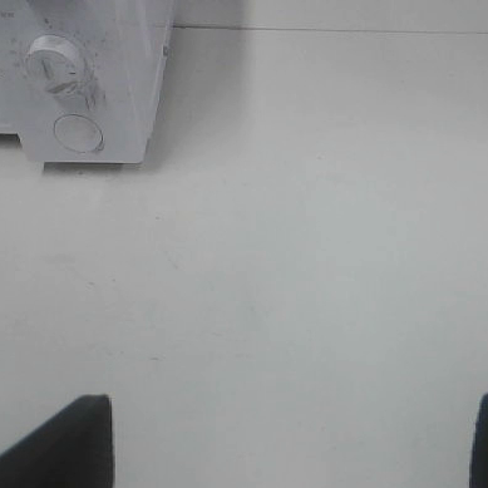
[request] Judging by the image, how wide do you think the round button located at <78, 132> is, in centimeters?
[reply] around 3.5 centimeters
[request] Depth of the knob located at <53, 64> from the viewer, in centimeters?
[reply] around 42.3 centimeters
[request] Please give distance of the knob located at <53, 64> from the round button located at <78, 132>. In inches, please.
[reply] around 2.7 inches
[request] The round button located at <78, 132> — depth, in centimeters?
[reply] around 48.5 centimeters
